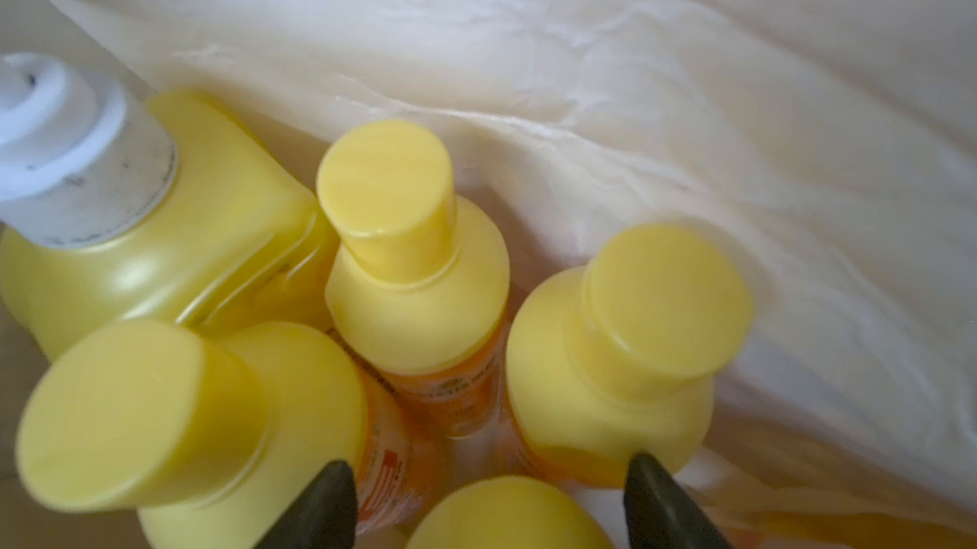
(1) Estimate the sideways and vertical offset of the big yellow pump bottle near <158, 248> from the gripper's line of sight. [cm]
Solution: 7.8 cm left, 4.1 cm up
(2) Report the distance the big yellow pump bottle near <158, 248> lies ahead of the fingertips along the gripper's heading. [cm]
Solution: 2.5 cm
